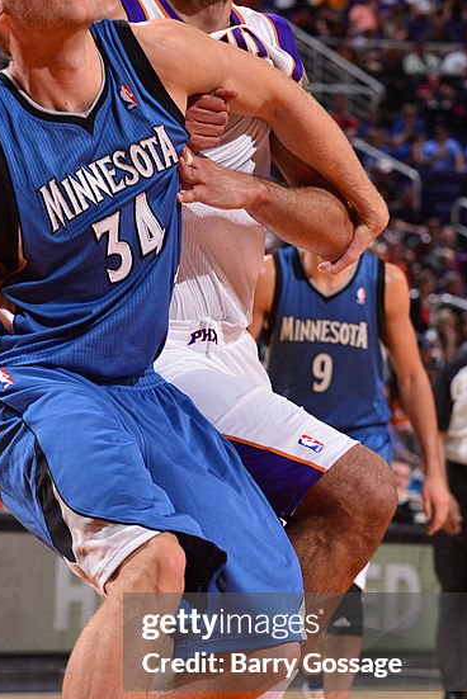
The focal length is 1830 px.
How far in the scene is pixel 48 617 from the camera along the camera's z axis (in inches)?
441

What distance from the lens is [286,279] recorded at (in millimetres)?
7345

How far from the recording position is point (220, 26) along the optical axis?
482 centimetres

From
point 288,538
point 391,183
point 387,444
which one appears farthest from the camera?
point 391,183

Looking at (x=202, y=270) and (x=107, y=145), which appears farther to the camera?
(x=202, y=270)

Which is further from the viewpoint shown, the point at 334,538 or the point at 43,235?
the point at 334,538

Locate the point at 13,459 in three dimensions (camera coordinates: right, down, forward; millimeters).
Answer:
(-430, 215, 3568)

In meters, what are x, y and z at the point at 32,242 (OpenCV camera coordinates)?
(-0.40, -0.21, 3.66)

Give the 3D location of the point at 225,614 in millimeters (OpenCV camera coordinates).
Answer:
(-16, 509, 3500)

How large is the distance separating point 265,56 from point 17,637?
23.2 ft

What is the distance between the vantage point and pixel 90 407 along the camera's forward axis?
11.6 ft

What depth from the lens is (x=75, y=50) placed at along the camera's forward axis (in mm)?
3757

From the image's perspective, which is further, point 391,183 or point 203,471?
point 391,183

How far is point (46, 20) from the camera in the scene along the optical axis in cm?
371

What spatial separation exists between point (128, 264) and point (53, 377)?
29cm

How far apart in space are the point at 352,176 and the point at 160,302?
0.60 meters

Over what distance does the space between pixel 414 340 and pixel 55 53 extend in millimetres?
3949

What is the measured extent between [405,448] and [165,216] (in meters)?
10.4

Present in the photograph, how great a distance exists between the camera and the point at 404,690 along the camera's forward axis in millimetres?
11225

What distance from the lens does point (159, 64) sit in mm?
3888

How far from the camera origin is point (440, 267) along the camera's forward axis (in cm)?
2137

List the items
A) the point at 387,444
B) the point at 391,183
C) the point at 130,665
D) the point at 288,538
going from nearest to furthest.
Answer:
the point at 130,665 → the point at 288,538 → the point at 387,444 → the point at 391,183

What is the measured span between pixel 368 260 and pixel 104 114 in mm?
3706
